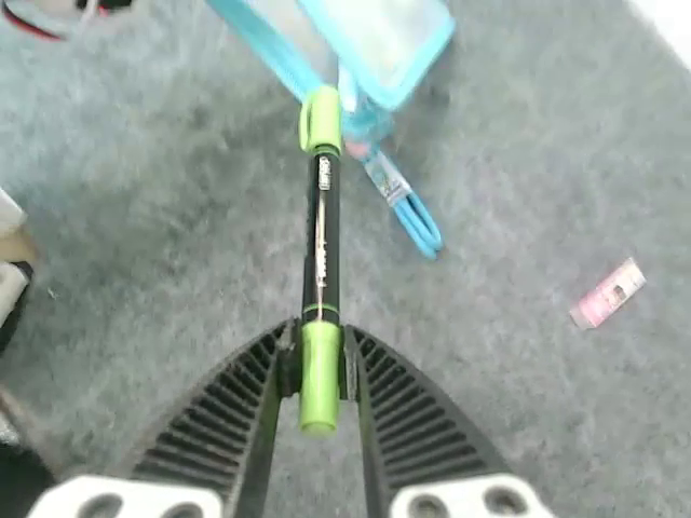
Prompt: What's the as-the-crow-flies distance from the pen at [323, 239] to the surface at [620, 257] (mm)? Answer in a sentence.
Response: distance from the pen at [323, 239] to the surface at [620, 257] is roughly 303 mm

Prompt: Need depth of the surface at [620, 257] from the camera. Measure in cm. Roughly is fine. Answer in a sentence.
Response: The distance from the camera to the surface at [620, 257] is 37 cm.

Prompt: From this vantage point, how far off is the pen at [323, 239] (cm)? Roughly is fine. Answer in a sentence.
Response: The distance between the lens and the pen at [323, 239] is 15 cm.

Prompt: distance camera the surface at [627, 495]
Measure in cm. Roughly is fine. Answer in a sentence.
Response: The camera sees the surface at [627, 495] at a depth of 32 cm.

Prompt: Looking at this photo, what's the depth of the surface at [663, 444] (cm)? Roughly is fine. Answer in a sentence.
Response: Looking through the camera, the surface at [663, 444] is about 34 cm away.

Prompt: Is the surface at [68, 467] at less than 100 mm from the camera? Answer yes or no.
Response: no

